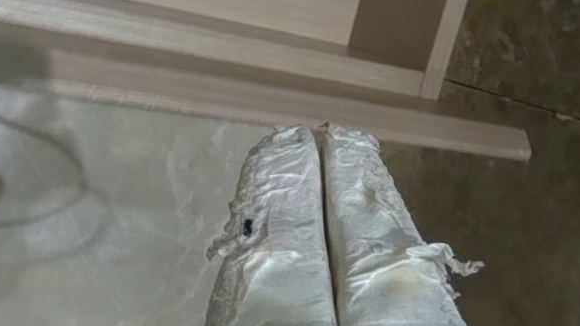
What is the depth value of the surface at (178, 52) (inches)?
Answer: In camera coordinates, the surface at (178, 52) has a depth of 15.9 inches.
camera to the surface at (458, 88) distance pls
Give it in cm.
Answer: From the lens, the surface at (458, 88) is about 63.8 centimetres away.
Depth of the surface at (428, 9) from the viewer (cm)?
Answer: The distance between the lens and the surface at (428, 9) is 50.0 centimetres.
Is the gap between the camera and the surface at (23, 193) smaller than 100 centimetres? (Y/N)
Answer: Y
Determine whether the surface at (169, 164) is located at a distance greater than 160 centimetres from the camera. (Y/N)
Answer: N
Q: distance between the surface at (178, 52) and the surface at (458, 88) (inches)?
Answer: The surface at (458, 88) lies at a distance from the surface at (178, 52) of about 13.0 inches.
